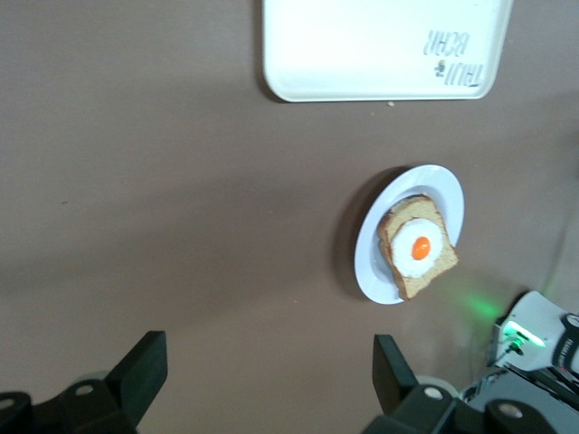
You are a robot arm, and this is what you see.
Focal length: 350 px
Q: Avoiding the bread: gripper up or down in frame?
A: Down.
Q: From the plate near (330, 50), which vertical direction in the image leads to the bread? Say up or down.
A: Down.
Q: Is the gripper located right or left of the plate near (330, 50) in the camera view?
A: Left.
